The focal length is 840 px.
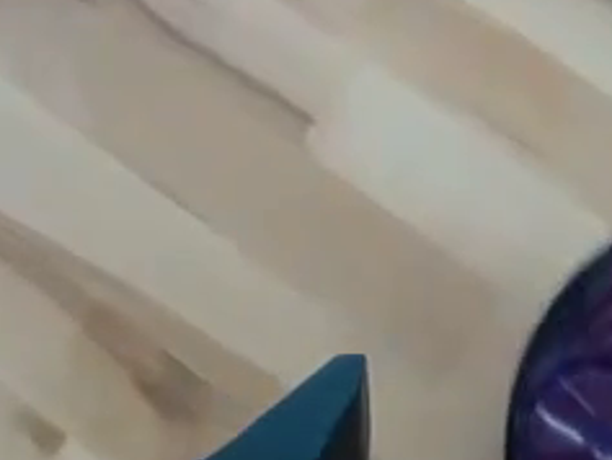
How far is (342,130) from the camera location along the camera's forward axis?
322mm

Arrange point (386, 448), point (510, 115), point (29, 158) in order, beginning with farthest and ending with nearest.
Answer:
point (29, 158), point (510, 115), point (386, 448)

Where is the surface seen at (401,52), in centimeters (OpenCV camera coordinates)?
(3.8, -6.9, 32.7)

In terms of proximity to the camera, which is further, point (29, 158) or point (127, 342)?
point (29, 158)

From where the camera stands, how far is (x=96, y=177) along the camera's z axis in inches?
13.07

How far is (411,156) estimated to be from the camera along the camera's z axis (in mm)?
316

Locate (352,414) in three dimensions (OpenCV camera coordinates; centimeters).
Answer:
(0.5, 2.0, 8.9)

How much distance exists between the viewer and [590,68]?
0.314m

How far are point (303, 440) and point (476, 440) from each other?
22.2 centimetres

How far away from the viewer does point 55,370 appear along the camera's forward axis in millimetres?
316

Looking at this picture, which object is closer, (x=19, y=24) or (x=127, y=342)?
(x=127, y=342)

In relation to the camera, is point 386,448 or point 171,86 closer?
point 386,448

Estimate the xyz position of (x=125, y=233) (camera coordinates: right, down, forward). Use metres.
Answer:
(-0.065, 0.002, 0.325)

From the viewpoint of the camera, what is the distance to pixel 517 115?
0.313 m

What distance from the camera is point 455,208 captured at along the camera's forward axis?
0.308 m

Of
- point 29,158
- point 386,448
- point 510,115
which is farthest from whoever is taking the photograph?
point 29,158

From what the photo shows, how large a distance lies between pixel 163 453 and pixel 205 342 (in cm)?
4.1

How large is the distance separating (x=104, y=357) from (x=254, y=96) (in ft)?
0.365

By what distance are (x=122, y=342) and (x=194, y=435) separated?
43mm

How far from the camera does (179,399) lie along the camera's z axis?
1.005 feet

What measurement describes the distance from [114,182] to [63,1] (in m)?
0.080

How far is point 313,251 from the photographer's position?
31.2cm
